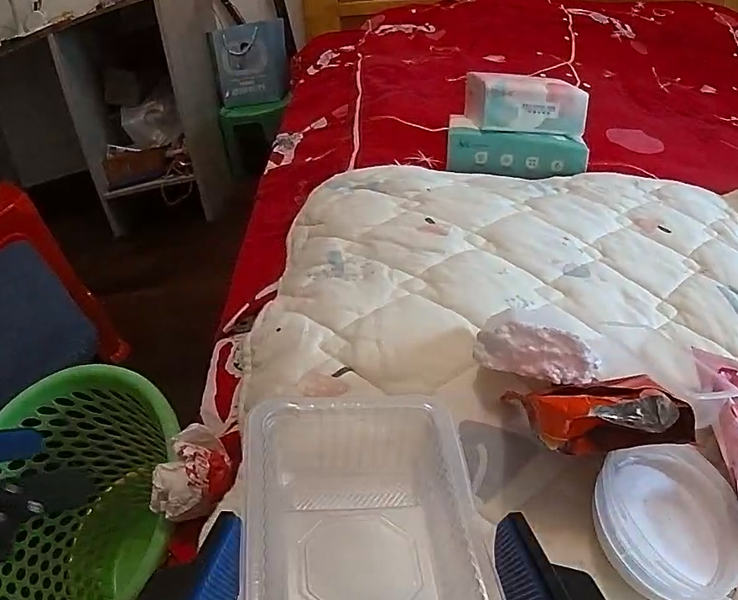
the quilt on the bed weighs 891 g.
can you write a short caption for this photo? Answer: a gripper's view of a clear plastic container over a bed with a quilt, tissue packs and some packaging on it.
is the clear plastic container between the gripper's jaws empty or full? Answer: empty
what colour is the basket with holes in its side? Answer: bright green
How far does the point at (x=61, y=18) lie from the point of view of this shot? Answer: 57.8 inches
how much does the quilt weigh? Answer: the quilt weighs 891 g.
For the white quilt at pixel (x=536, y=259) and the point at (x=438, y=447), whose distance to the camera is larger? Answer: the white quilt at pixel (x=536, y=259)
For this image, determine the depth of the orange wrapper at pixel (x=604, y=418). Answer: 7.5 inches
